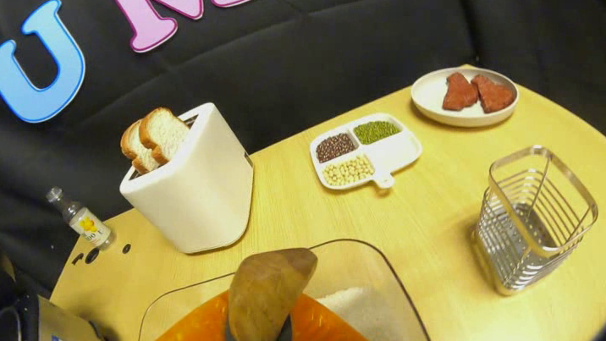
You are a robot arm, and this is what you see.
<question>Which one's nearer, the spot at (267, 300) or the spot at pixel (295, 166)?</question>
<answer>The spot at (267, 300)</answer>
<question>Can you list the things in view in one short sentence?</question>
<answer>I can see a toaster with bread, a small bottle, a divided dish of beans or grains, a plate of reddish-brown pieces, a wire basket, a clear container and a brown item at the gripper.</answer>
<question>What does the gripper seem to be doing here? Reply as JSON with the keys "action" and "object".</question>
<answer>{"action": "holding over a clear container", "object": "brown, rounded item"}</answer>
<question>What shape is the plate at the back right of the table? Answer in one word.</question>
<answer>Round</answer>
